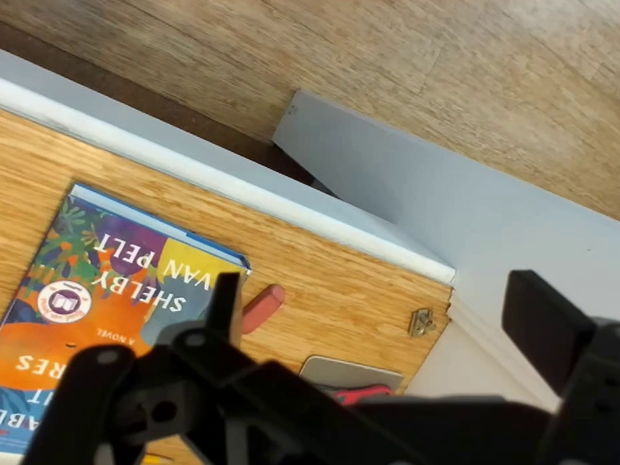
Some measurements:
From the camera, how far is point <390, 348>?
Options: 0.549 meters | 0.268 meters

0.549 meters

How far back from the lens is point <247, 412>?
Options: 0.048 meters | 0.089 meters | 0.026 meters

0.089 meters

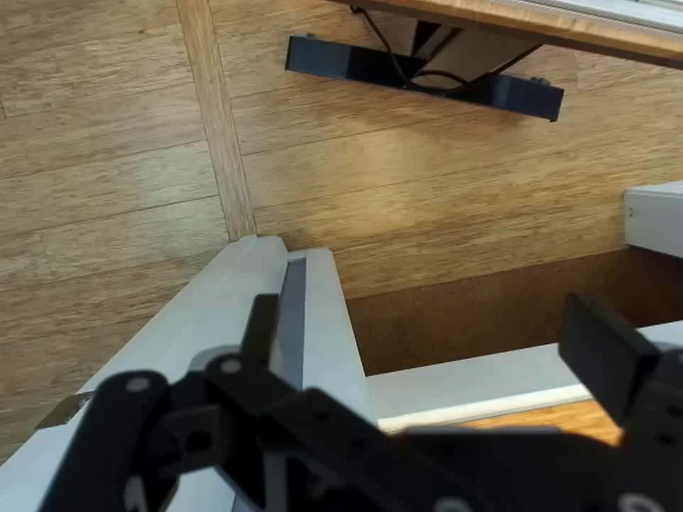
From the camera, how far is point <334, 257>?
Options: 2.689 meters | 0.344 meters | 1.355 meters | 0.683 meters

1.355 meters

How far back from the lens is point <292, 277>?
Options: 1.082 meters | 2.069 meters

1.082 meters

